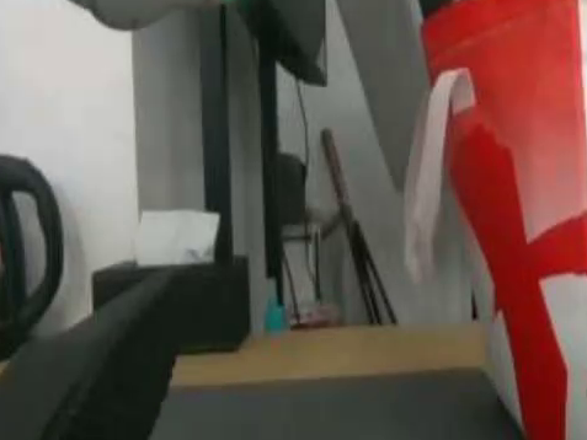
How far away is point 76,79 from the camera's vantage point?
3.181ft

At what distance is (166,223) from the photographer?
91.4 cm

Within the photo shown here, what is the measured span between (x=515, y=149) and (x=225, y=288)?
1.781ft

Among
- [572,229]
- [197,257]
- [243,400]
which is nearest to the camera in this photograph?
[572,229]

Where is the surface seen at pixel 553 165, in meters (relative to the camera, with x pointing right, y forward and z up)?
(0.159, 0.349, 0.025)

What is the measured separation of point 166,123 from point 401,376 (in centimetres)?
57.9

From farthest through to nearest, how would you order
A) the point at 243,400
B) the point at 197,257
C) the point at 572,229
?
the point at 197,257
the point at 243,400
the point at 572,229

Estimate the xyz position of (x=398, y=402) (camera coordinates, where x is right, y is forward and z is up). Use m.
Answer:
(0.108, 0.603, -0.140)

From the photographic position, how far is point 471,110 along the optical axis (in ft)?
1.313

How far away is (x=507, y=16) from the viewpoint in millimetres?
371

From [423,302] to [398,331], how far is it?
2258 mm

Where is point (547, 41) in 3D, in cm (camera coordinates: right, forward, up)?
(15.6, 35.1, 8.3)

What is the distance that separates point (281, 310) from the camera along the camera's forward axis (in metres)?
1.329

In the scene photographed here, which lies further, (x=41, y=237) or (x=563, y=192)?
(x=41, y=237)

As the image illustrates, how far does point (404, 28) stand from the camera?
5.524ft

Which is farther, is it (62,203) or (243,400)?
(62,203)

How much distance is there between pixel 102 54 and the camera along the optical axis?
0.962m

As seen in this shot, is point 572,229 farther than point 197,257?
No

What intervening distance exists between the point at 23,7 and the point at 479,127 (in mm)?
807

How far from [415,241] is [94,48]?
68.7 cm

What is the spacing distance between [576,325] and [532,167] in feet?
0.255

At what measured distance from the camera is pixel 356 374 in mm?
709

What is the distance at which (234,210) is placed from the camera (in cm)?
105.4
